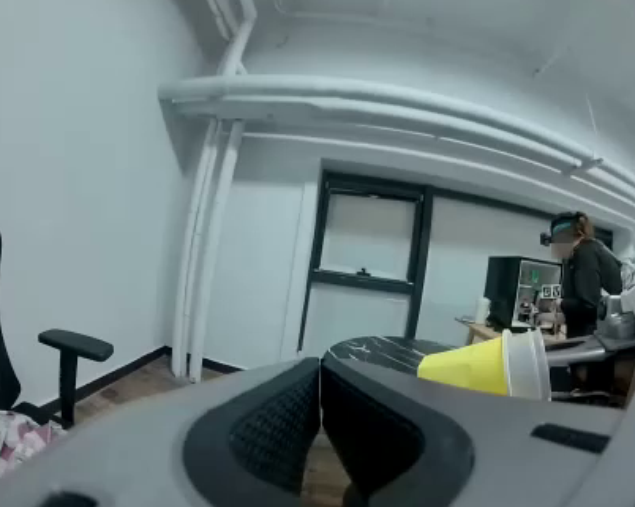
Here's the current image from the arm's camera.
Prompt: Give the range difference of the point at (501, 106) relative to the yellow paper cup at pixel (477, 365). [metres] Tell me briefly.
Response: Close to 1.41 m.

Prompt: What's the camera's distance to the point at (142, 207) (metres)? Tell me briefly.
Response: About 1.41 m.

Prompt: distance camera the point at (315, 48)
[metres] Tell me briefly.
Response: Looks like 1.62 m.

